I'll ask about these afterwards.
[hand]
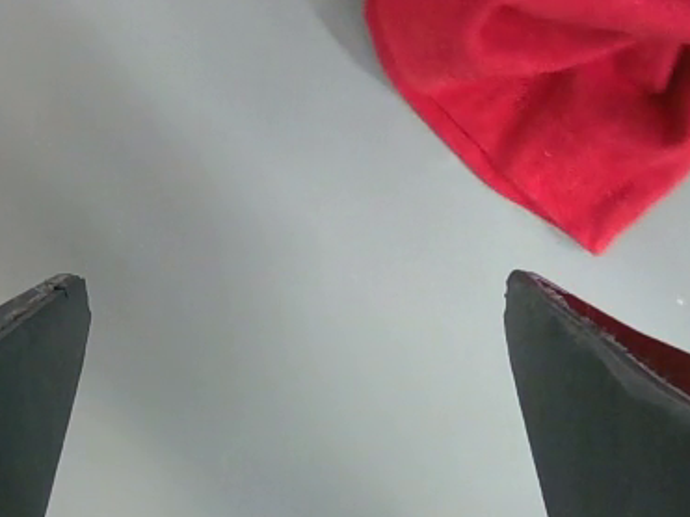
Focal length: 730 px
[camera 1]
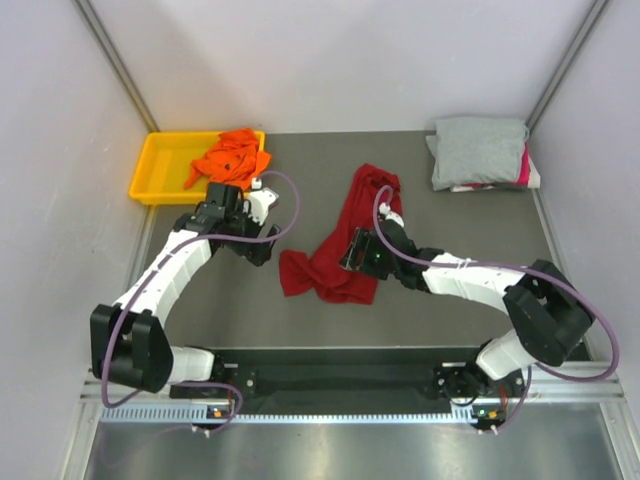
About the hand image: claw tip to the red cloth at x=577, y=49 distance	12.0 centimetres
